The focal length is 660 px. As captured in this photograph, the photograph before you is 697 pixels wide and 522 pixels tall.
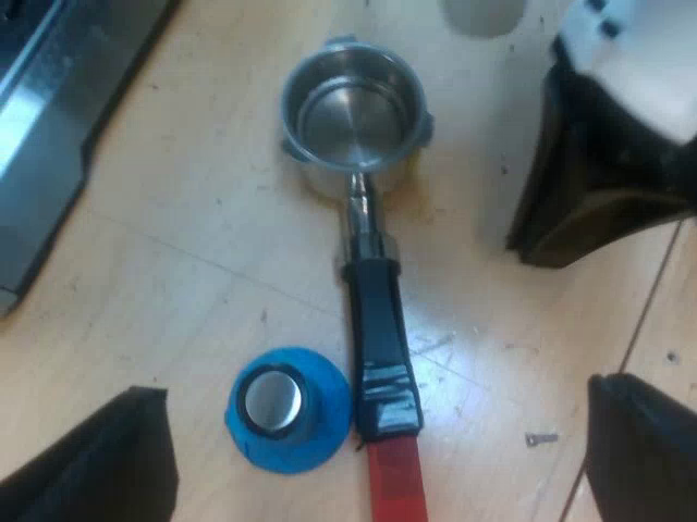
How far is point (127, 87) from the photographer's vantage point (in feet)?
1.010

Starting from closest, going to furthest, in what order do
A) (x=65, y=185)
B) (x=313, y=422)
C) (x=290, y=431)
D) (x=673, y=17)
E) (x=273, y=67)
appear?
(x=673, y=17) < (x=290, y=431) < (x=313, y=422) < (x=65, y=185) < (x=273, y=67)

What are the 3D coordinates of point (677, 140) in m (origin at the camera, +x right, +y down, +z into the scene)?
(0.079, -0.034, 0.165)

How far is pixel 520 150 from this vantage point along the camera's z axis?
12.11 inches

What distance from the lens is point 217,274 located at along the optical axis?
0.956ft

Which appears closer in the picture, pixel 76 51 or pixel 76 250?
pixel 76 51

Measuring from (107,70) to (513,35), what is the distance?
187 millimetres

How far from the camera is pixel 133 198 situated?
0.976 feet

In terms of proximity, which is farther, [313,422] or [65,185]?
[65,185]

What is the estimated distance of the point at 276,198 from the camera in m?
0.299

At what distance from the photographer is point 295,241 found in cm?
29.5

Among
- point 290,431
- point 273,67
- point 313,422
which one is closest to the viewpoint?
point 290,431

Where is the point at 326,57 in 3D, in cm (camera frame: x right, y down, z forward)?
(-1.3, -9.1, 27.3)

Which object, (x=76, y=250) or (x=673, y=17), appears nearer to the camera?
(x=673, y=17)

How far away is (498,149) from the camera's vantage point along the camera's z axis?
12.11 inches

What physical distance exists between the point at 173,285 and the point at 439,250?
11.8 cm

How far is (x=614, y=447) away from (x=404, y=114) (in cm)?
19.5

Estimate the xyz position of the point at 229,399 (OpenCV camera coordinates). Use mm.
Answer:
(-53, 51, 277)

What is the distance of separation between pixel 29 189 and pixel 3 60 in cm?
4.9

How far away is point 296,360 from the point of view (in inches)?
10.50

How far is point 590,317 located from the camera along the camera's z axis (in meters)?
0.292

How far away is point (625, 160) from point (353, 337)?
125 mm
